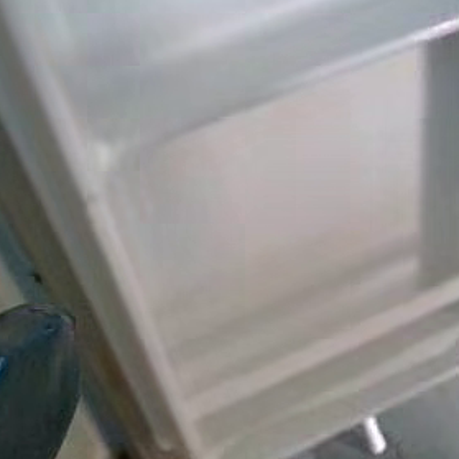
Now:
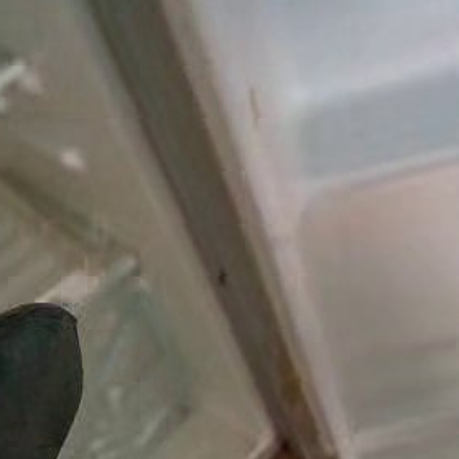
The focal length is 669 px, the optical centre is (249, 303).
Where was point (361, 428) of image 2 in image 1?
[196, 392]
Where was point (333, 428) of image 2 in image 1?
[168, 397]
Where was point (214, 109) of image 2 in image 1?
[16, 72]
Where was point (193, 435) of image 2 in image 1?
out of view
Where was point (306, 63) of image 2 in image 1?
[87, 46]
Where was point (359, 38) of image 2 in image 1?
[130, 21]
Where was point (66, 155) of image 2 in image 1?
out of view
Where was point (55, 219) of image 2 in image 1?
out of view
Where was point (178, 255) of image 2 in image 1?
out of view
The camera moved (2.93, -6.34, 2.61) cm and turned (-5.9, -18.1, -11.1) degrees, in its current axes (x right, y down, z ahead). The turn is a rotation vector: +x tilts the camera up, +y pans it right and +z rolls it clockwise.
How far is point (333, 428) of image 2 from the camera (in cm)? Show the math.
Same point in image 1: (168, 397)
Lens distortion: small
Without the rotation = (168, 397) rotated by (5.9, 18.1, 11.1) degrees = (370, 331)
Parallax in y = 331 − 428 = -97 px
Pixels from centre = 331 − 303 = 28 px
Depth = (focal length × move down − pixels from centre × move ahead) / parallax = (669 × (-6.34) − 28 × 2.61) / (-97) = (-4241.46 − 73.08) / (-97) = -4314.54 / (-97) = 44.5 cm
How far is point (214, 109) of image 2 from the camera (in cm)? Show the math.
Same point in image 1: (16, 72)
Lens distortion: small
Without the rotation = (16, 72) rotated by (5.9, 18.1, 11.1) degrees = (284, -16)
Parallax in y = -16 − 109 = -125 px
Pixels from centre = -16 − 303 = -319 px
Depth = (focal length × move down − pixels from centre × move ahead) / parallax = (669 × (-6.34) − (-319) × 2.61) / (-125) = (-4241.46 − (-832.59)) / (-125) = -3408.87 / (-125) = 27.3 cm
